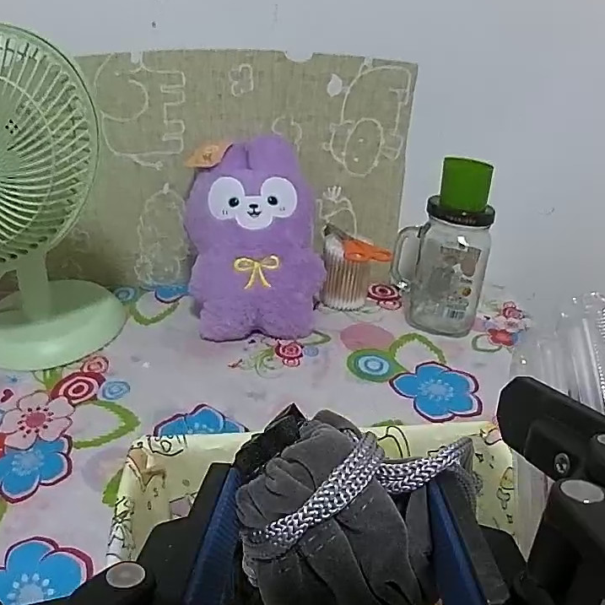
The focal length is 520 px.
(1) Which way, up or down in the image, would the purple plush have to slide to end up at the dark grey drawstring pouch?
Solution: down
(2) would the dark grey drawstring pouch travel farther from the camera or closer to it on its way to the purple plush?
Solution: farther
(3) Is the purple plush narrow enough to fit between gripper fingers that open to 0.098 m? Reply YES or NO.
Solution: NO
